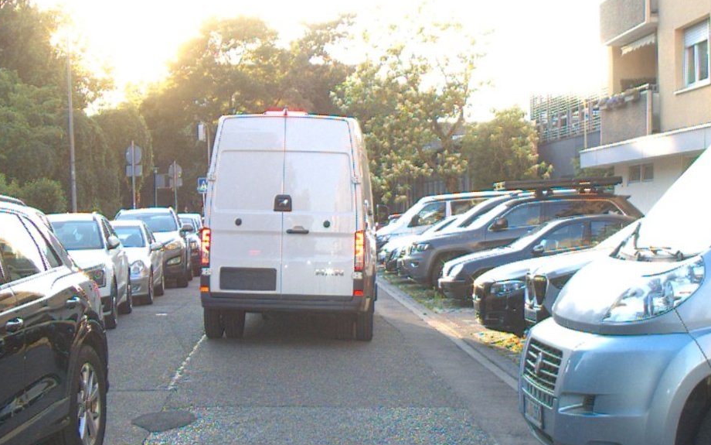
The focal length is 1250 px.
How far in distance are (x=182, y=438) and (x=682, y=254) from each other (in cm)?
382

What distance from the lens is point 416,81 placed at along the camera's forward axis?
66046 millimetres

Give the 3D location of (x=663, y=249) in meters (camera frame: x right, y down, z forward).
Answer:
(1.73, 0.14, 7.07)

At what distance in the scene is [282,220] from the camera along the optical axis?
1419cm

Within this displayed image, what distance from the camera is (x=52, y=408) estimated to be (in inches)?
262

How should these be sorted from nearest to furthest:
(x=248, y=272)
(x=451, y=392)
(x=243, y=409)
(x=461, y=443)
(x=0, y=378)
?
(x=0, y=378) → (x=461, y=443) → (x=243, y=409) → (x=451, y=392) → (x=248, y=272)

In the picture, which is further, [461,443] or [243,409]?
[243,409]

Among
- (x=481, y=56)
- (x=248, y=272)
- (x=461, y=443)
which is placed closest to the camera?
(x=461, y=443)

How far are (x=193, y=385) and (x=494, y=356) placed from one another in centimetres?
403

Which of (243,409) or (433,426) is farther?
(243,409)

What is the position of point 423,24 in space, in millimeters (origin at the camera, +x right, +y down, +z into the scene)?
(3640, -10230, 67664)

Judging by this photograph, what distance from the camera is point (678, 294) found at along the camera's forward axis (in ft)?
21.0

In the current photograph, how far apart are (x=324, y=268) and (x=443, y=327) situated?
3.89 m

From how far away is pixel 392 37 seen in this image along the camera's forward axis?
226 feet

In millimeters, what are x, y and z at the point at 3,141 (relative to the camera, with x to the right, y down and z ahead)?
(-13172, -2893, 46221)

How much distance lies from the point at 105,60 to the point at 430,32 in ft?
73.4

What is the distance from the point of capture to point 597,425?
642 cm

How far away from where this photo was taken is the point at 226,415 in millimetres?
9606

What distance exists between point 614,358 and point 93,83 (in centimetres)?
6628

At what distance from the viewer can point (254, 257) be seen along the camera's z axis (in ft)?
46.4

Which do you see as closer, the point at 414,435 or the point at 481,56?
the point at 414,435

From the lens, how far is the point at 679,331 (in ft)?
20.9

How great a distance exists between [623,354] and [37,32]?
6438 cm
